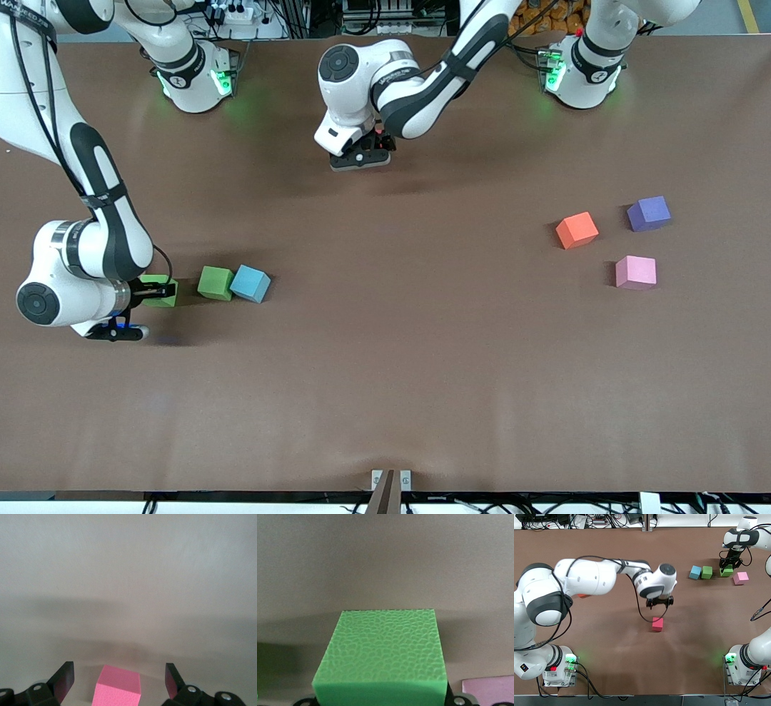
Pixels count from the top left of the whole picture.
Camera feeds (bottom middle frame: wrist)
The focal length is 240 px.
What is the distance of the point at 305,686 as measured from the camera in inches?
7.91

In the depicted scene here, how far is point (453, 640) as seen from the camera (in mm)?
166

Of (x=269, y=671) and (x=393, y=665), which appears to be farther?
(x=269, y=671)

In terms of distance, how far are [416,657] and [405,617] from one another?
3.5 centimetres

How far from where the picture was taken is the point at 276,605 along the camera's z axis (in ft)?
0.531

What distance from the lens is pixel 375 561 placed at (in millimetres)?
140

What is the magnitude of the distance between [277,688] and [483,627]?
0.551 ft

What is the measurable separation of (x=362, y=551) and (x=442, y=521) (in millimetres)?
48

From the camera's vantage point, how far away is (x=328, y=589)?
6.01 inches

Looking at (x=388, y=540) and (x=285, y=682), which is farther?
(x=285, y=682)

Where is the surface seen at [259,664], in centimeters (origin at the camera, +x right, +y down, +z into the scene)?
(-9.5, 4.1, 19.1)

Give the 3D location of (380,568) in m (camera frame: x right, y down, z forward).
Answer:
(-0.003, -0.025, 0.142)

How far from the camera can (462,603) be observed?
15.0cm

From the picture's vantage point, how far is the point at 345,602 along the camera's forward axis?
0.513 feet

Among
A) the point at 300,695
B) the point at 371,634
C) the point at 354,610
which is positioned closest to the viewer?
the point at 371,634

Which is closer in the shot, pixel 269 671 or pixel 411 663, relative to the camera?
pixel 411 663

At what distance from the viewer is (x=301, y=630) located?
171 mm

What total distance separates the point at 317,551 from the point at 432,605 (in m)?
0.078

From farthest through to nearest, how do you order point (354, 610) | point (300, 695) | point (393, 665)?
point (300, 695) → point (354, 610) → point (393, 665)

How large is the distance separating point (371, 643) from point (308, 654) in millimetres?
72

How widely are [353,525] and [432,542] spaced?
0.045 metres

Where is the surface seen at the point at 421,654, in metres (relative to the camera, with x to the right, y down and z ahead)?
(0.018, 0.022, 0.121)

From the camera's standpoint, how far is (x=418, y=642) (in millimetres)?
129
